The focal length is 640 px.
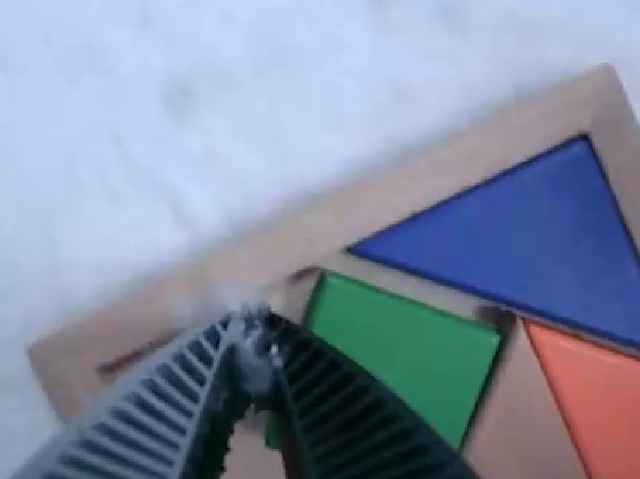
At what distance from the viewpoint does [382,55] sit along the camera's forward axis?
4.88 inches

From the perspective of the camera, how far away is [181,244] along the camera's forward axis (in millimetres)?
125

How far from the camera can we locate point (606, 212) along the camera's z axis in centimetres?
12.2

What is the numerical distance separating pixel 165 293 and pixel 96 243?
0.059 ft

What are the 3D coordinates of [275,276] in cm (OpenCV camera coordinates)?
(-0.8, 0.7, 12.1)

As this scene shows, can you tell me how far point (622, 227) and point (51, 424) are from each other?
0.117 m

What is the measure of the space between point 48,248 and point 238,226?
3.7cm

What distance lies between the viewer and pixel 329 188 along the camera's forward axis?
0.126 metres

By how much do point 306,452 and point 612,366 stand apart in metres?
0.066

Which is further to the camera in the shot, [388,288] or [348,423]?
[388,288]

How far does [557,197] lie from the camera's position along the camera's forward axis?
12.1 cm

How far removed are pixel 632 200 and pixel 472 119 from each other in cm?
3.3

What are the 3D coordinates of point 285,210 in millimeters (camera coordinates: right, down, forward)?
(-7, -6, 126)

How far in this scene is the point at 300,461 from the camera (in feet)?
0.298

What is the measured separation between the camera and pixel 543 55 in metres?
0.127

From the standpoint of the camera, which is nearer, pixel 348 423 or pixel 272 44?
pixel 348 423

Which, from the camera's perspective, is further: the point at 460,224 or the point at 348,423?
the point at 460,224

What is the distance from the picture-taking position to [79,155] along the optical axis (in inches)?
4.78

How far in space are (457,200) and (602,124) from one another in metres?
0.030

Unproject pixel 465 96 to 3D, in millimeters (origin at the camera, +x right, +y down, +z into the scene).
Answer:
(29, -28, 126)

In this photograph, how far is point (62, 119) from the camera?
4.73 inches
